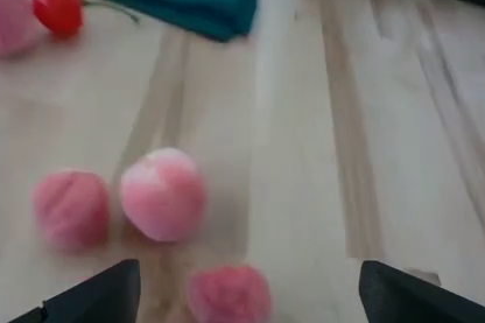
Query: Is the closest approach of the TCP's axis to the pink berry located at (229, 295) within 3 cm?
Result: yes
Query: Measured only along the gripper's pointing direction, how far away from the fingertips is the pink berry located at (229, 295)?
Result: 0.6 cm
